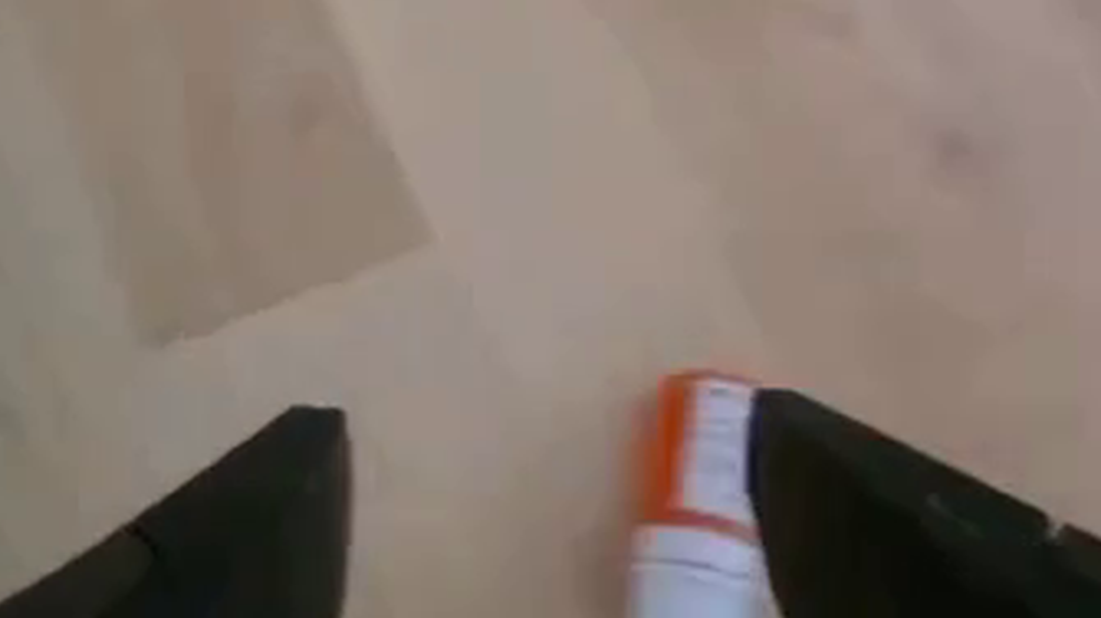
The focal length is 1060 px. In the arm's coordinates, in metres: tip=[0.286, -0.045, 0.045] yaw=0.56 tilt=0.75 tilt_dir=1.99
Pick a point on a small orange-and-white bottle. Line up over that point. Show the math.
Small orange-and-white bottle: at (688, 547)
Spot straight below the gripper: (482, 498)
Offset right in the picture: about 0.030 m
Offset up in the picture: about -0.006 m
Picture right, in the arm's axes = (cos(yaw), sin(yaw)) = (cos(0.56), sin(0.56)) = (0.847, 0.531)
Picture up, in the arm's axes = (-sin(yaw), cos(yaw)) = (-0.531, 0.847)
Move = offset right * picture right + offset up * picture up = 0.030 * (0.847, 0.531) + (-0.006) * (-0.531, 0.847) = (0.029, 0.011) m
New position = tip + move = (0.286, -0.045) + (0.029, 0.011) = (0.315, -0.034) m
Distance to move = sqrt(0.029^2 + 0.011^2) = 0.031 m
Lined up to begin with (within 0.02 m)? 0.031 >= 0.02, so no
